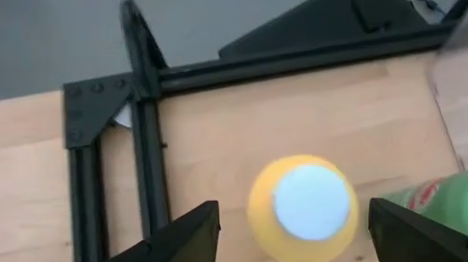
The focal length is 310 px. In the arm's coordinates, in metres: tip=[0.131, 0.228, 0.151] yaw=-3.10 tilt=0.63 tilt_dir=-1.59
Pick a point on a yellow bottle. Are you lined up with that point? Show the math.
Yellow bottle: at (304, 210)
Where the gripper would land if lowered straight down: (291, 208)
Gap right in the picture ≈ 0.003 m
Gap up in the picture ≈ -0.001 m
Picture right, in the arm's axes = (cos(yaw), sin(yaw)) = (cos(-3.10), sin(-3.10)) = (-0.999, -0.042)
Picture up, in the arm's axes = (-sin(yaw), cos(yaw)) = (0.042, -0.999)
Move = gap right × picture right + gap up × picture up = 0.003 × (-0.999, -0.042) + (-0.001) × (0.042, -0.999) = (-0.003, 0.001) m
Goal = tip + move = (0.131, 0.228) + (-0.003, 0.001) = (0.128, 0.229) m
Distance to move = √((-0.003)² + 0.001²) = 0.003 m
Lined up (within 0.02 m)? 0.003 < 0.02, so yes
